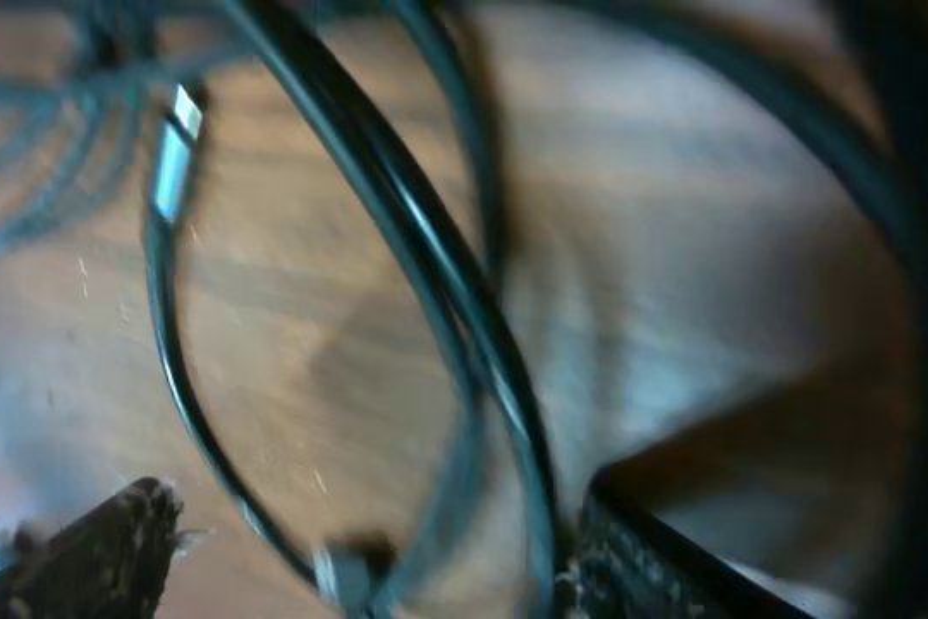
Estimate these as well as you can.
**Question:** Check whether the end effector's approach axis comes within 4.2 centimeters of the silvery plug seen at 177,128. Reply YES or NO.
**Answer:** NO

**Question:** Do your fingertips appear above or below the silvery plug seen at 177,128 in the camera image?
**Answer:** below

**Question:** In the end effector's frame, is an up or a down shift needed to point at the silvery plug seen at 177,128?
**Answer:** up

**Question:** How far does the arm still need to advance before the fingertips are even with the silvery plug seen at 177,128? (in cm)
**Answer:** 4.6 centimeters

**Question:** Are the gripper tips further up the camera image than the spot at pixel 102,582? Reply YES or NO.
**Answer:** YES

